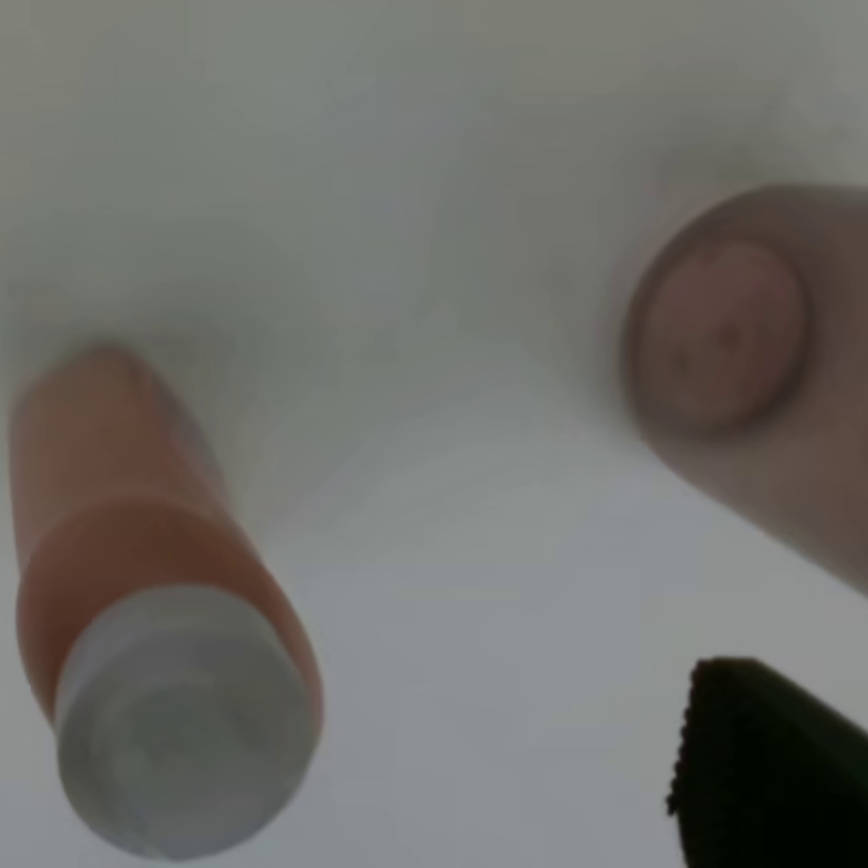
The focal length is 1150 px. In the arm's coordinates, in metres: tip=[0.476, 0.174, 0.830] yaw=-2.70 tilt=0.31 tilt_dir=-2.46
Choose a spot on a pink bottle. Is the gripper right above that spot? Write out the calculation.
Pink bottle: pixel (124, 525)
Where the gripper would land: (318, 698)
Gap right in the picture ≈ -0.016 m
Gap up in the picture ≈ 0.012 m
Picture right, in the arm's axes = (cos(yaw), sin(yaw)) = (cos(-2.70), sin(-2.70)) = (-0.904, -0.427)
Picture up, in the arm's axes = (-sin(yaw), cos(yaw)) = (0.427, -0.904)
Move = gap right · picture right + gap up · picture up = -0.016 · (-0.904, -0.427) + 0.012 · (0.427, -0.904) = (0.020, -0.004) m
Target = tip + move = (0.476, 0.174) + (0.020, -0.004) = (0.496, 0.170) m
Distance to move = √(0.020² + (-0.004)²) = 0.02040 m
Lined up (within 0.02 m)? 0.02040 ≥ 0.02, so no
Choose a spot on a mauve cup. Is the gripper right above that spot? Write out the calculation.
Mauve cup: pixel (733, 355)
Where the gripper would land: (318, 698)
Gap right in the picture ≈ 0.099 m
Gap up in the picture ≈ 0.012 m
Picture right, in the arm's axes = (cos(yaw), sin(yaw)) = (cos(-2.70), sin(-2.70)) = (-0.904, -0.427)
Picture up, in the arm's axes = (-sin(yaw), cos(yaw)) = (0.427, -0.904)
Move = gap right · picture right + gap up · picture up = 0.099 · (-0.904, -0.427) + 0.012 · (0.427, -0.904) = (-0.084, -0.053) m
Target = tip + move = (0.476, 0.174) + (-0.084, -0.053) = (0.392, 0.121) m
Distance to move = √((-0.084)² + (-0.053)²) = 0.099 m
Lined up (within 0.02 m)? 0.099 ≥ 0.02, so no
